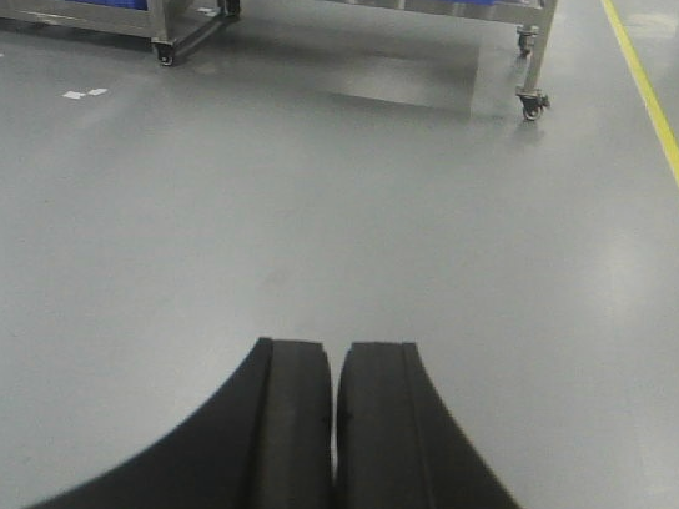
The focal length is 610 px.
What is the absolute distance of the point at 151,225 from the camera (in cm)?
160.8

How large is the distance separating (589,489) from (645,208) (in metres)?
1.018

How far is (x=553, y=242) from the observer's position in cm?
167.0

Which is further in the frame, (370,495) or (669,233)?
(669,233)

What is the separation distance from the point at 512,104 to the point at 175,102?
4.106 ft

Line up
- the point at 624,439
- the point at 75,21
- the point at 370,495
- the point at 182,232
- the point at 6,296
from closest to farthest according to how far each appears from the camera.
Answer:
the point at 370,495 < the point at 624,439 < the point at 6,296 < the point at 182,232 < the point at 75,21

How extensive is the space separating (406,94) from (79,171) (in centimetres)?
123.7

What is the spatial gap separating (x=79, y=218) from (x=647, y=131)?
1.901m

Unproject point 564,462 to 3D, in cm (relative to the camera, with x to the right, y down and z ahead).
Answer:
(40.1, 37.0, 113.3)

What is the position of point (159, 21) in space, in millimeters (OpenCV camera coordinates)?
(-695, -899, 2360)

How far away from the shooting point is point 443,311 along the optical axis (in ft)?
4.679

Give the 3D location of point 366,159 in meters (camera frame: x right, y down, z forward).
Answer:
(0.086, -0.305, 1.970)

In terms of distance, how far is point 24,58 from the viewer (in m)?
2.403

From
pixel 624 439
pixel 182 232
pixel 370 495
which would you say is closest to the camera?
pixel 370 495

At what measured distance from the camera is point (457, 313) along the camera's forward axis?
4.677ft

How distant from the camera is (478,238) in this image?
1.659 meters

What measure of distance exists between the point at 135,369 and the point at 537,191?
1.260 m

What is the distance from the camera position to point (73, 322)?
4.296 feet

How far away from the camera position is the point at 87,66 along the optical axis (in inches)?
93.73

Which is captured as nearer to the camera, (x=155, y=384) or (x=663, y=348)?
(x=155, y=384)

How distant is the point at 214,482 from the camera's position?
0.256 feet

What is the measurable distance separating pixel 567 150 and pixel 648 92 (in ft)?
2.297

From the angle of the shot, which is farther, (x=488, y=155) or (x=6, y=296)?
(x=488, y=155)
